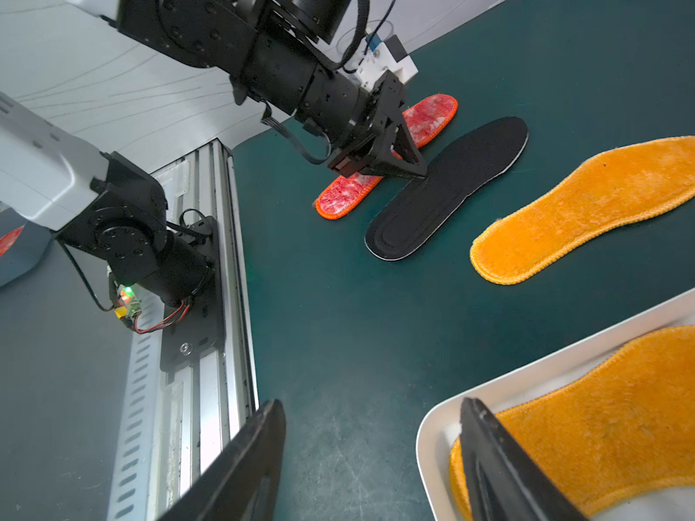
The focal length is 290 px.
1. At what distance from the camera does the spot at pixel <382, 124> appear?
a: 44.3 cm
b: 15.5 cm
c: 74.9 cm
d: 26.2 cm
d
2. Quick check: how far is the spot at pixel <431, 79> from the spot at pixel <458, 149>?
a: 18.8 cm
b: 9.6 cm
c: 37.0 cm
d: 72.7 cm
a
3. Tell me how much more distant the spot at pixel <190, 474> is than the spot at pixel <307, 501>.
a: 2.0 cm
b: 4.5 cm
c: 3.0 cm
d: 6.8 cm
b
